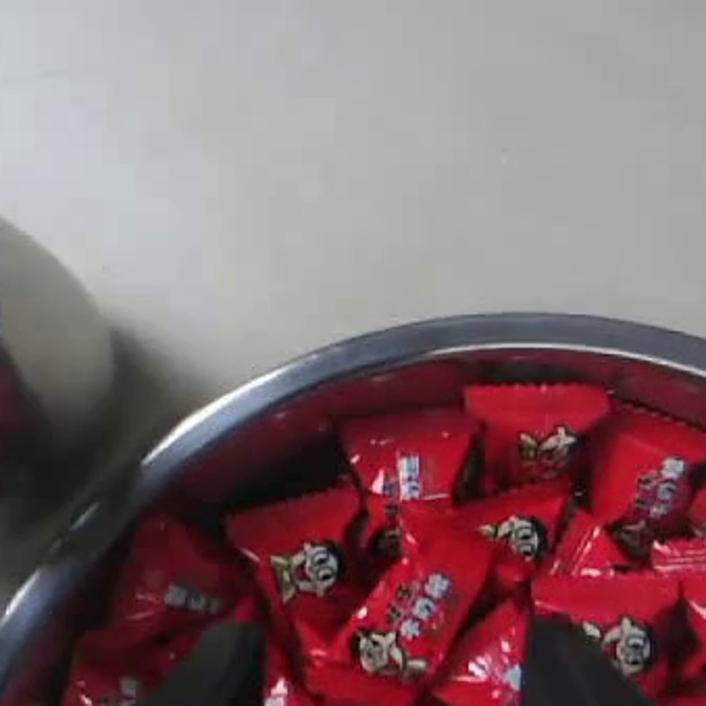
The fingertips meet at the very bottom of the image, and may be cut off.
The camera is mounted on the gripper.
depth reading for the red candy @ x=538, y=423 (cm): 21.0
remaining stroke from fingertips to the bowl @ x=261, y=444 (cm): 9.7
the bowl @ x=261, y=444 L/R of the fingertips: left
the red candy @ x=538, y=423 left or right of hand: right
